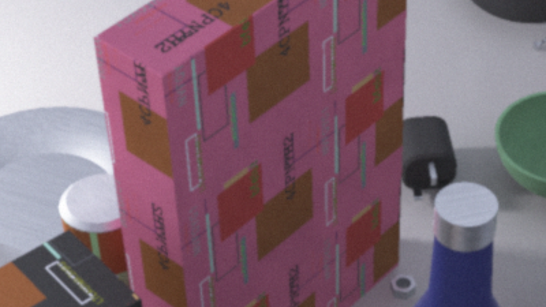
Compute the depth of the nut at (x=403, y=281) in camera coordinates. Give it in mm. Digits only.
1081
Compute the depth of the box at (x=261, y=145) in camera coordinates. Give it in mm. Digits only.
887
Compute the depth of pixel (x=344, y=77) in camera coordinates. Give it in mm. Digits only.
924
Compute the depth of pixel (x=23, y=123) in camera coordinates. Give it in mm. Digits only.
1209
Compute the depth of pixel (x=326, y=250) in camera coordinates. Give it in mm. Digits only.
1005
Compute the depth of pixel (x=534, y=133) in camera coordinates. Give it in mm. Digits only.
1179
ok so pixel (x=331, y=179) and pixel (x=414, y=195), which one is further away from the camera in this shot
pixel (x=414, y=195)
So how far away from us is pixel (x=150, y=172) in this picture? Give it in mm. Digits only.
849
